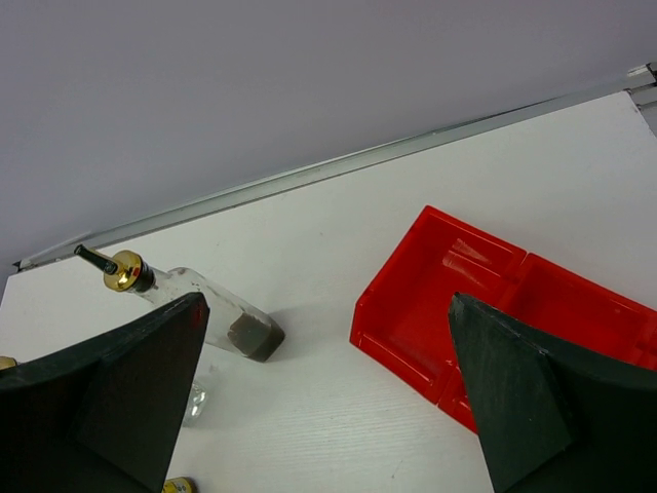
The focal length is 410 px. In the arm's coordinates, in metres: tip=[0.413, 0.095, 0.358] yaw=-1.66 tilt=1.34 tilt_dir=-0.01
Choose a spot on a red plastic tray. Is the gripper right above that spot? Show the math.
Red plastic tray: pixel (443, 257)
Going straight down, the gripper lands at: (431, 396)
Error right in the picture ≈ 0.031 m
Error up in the picture ≈ 0.162 m
Picture right, in the arm's axes = (cos(yaw), sin(yaw)) = (cos(-1.66), sin(-1.66)) = (-0.089, -0.996)
Picture up, in the arm's axes = (-sin(yaw), cos(yaw)) = (0.996, -0.089)
Move = error right · picture right + error up · picture up = 0.031 · (-0.089, -0.996) + 0.162 · (0.996, -0.089) = (0.159, -0.045) m
New position = tip + move = (0.413, 0.095) + (0.159, -0.045) = (0.572, 0.050) m
Length of the move = √(0.159² + (-0.045)²) = 0.165 m
Lined up (within 0.02 m)? 0.165 ≥ 0.02, so no
